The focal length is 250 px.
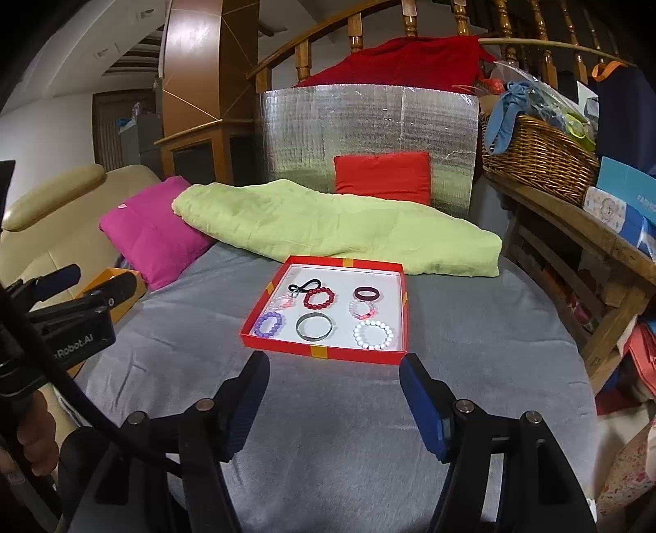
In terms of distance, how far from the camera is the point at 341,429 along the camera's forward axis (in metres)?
0.279

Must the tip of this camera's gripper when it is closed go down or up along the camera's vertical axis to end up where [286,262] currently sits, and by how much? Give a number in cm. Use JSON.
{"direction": "up", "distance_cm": 9.7}

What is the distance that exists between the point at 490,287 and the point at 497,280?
5.3cm

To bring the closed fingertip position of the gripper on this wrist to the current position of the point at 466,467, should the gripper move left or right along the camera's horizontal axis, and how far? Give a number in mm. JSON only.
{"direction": "right", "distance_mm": 35}

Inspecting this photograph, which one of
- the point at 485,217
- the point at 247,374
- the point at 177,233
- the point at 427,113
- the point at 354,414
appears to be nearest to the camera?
the point at 247,374

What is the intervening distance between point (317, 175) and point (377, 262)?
0.741 m

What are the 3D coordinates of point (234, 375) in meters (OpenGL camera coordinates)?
(-0.149, -0.132, -0.347)

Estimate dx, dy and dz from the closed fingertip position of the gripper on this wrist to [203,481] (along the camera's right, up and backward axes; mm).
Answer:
(-34, -12, 86)

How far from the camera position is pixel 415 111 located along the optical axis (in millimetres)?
819

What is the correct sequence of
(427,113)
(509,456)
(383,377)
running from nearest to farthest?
(509,456)
(383,377)
(427,113)

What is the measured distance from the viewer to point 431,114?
2.638 ft

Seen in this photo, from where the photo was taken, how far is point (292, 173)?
1.120 metres

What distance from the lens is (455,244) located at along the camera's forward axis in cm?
54.2

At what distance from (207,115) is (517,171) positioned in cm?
120.2

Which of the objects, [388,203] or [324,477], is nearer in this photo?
[324,477]

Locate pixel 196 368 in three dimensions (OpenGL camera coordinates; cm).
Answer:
(-22.3, -13.0, -35.5)

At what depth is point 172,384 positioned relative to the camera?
0.325 metres

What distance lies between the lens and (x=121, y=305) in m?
0.464

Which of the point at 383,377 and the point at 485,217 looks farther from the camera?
the point at 485,217

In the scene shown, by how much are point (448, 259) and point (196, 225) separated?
659 mm

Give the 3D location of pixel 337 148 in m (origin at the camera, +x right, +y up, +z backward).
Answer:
(0.020, 0.630, -1.005)

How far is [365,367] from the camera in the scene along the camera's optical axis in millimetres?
358

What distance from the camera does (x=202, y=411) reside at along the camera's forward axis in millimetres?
70

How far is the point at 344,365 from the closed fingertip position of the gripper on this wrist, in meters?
0.247

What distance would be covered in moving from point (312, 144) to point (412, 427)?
3.719 feet

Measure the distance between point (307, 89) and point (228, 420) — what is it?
3.948 feet

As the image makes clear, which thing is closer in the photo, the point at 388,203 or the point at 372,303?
the point at 372,303
